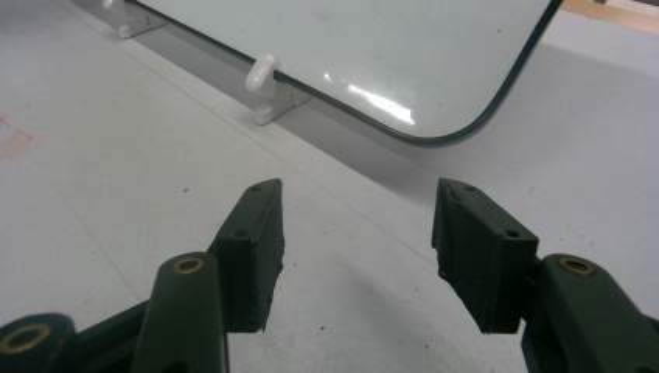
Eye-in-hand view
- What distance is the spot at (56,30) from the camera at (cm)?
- 29 centimetres
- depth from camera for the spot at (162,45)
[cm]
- 27 centimetres
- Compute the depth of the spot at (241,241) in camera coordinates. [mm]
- 68 millimetres
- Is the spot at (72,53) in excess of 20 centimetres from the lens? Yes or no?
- yes
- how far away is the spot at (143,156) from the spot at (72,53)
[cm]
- 15 centimetres
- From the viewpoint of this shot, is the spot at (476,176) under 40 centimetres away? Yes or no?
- yes
